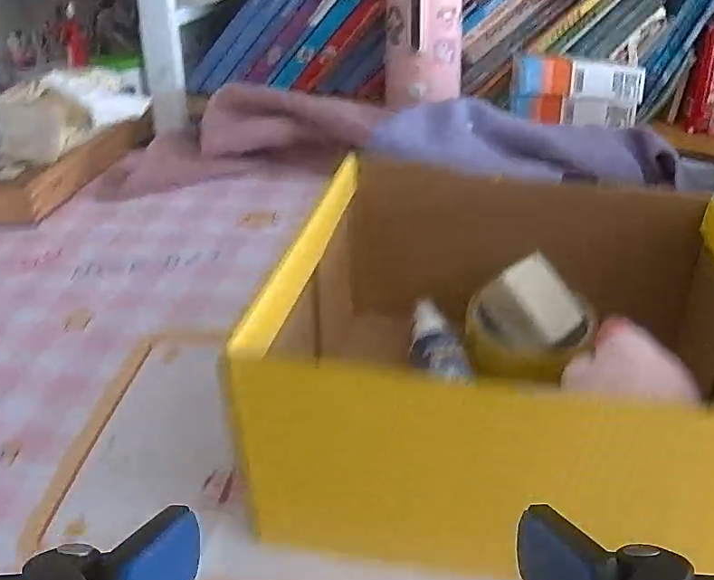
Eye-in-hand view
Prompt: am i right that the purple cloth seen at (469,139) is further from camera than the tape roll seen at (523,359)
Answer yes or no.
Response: yes

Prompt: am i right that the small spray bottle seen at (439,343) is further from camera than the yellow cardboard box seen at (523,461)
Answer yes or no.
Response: yes

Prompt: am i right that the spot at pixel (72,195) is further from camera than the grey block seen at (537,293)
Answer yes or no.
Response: yes

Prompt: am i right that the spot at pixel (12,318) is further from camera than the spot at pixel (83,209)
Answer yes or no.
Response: no

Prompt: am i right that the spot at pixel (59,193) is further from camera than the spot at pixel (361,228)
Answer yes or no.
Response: yes

